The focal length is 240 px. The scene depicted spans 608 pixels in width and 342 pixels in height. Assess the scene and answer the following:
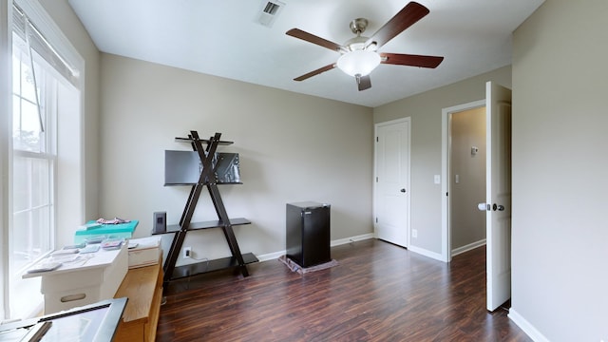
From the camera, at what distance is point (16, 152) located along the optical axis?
137 cm

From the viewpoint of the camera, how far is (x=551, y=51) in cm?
166

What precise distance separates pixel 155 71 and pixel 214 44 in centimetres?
90

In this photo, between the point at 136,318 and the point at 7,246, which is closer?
the point at 7,246

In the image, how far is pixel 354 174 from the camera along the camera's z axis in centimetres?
420

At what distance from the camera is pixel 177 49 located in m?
2.37

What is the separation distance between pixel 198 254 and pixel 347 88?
2.92m

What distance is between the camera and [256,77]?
9.91 feet

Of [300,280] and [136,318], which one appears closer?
[136,318]

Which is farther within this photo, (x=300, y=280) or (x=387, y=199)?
(x=387, y=199)

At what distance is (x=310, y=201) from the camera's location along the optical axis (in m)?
3.65

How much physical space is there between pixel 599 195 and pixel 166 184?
3225 millimetres

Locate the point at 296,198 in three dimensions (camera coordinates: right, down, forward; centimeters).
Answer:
(-11, 40, 358)

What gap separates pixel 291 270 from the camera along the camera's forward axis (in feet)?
9.85

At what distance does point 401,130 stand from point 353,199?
1381 millimetres

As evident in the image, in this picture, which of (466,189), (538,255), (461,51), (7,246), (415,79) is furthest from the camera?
(466,189)

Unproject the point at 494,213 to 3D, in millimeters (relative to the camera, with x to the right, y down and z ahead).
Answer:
(1652, 367, 2084)

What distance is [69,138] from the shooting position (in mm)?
1900

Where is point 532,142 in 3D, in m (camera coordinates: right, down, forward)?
(1.73, -0.22, 1.82)

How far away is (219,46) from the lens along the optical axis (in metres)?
2.28

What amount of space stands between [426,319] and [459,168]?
2402mm

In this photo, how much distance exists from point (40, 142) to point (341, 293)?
275cm

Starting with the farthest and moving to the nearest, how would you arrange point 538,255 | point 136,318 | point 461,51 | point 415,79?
point 415,79, point 461,51, point 538,255, point 136,318
